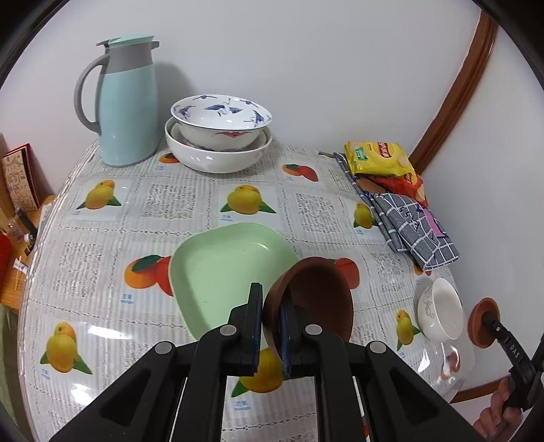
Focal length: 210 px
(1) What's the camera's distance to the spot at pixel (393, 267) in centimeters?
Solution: Maybe 33.3 cm.
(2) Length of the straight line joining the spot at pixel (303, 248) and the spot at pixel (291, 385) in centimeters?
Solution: roughly 19.0 cm
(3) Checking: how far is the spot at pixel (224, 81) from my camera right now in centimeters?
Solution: About 34.5 cm.
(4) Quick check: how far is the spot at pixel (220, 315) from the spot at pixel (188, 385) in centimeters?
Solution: 17.0 cm
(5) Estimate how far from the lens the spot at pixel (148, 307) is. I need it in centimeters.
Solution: Looks like 19.7 cm.
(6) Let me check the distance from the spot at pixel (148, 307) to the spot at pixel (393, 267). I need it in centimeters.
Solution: About 38.9 cm apart.
